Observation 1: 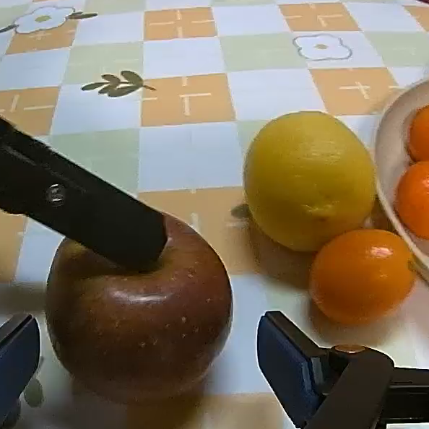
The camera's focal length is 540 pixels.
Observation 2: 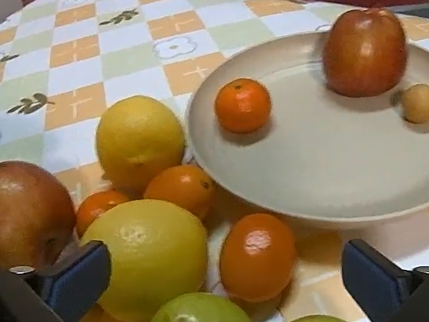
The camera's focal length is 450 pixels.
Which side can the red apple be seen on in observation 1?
Left
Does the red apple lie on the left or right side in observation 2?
Right
